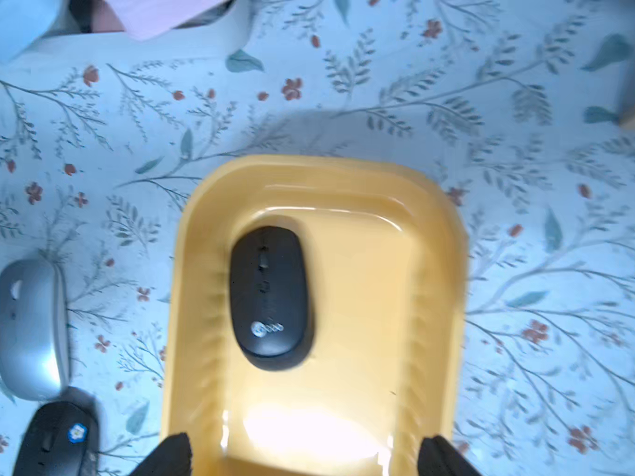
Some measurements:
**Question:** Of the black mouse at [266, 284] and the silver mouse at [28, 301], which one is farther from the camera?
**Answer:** The silver mouse

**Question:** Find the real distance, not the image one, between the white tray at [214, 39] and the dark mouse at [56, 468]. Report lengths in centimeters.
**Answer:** Around 33.1 centimeters

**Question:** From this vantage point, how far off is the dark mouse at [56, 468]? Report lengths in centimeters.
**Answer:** Around 24.7 centimeters

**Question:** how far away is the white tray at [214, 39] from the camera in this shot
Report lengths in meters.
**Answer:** Around 0.230 meters

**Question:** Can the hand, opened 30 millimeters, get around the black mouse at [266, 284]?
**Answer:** Nope

